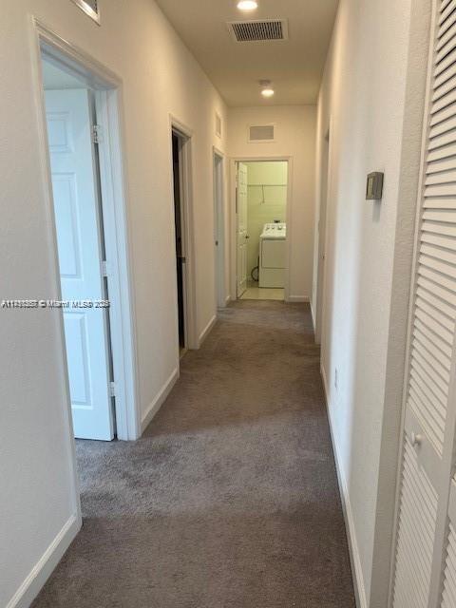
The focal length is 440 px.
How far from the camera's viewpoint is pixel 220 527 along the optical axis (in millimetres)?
2004

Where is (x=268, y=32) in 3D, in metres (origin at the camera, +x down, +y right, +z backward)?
(-2.09, 0.31, -3.43)

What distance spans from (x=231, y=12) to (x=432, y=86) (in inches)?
102

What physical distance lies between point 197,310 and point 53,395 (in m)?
2.69

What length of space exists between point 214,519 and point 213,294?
134 inches

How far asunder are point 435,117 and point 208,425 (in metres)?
2.37

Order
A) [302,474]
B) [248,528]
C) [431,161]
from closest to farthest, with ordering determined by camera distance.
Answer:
[431,161]
[248,528]
[302,474]

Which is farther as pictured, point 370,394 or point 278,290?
point 278,290

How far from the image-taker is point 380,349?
1.37 metres

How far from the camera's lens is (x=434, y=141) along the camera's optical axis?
1033mm

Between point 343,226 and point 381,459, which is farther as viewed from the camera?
point 343,226

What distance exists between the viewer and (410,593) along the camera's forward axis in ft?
3.78

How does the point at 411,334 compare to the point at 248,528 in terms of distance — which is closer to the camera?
the point at 411,334

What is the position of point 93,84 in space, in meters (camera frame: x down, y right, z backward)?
(-1.10, -0.67, -2.23)

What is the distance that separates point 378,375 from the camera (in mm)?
1390

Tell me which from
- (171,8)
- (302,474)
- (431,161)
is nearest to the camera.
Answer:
(431,161)

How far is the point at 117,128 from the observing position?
94.0 inches

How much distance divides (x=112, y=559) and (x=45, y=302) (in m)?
1.09

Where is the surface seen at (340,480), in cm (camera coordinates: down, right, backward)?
(90, 57, -227)

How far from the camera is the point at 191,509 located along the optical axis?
2.12m

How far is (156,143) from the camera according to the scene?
303 centimetres

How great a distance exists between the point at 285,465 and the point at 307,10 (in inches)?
118

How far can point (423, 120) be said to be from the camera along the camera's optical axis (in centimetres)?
109
